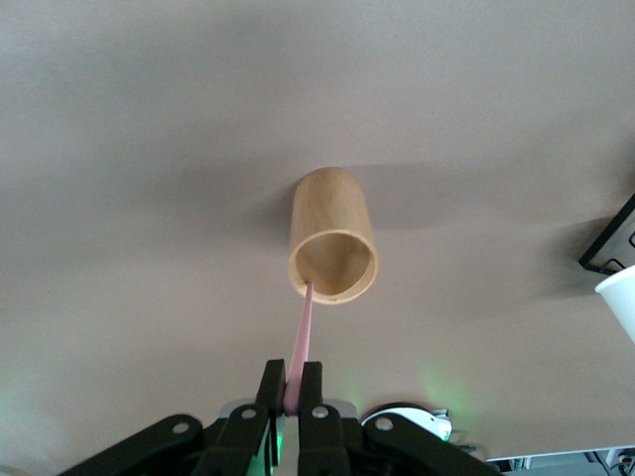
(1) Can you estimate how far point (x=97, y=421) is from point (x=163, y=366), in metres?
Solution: 0.227
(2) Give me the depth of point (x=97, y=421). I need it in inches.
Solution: 27.4
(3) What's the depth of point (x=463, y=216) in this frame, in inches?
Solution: 17.8
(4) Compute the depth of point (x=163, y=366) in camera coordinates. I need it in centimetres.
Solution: 60.5
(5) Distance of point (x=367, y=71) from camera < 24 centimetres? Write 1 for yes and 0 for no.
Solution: 0
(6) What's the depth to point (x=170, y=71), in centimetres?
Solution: 35.7
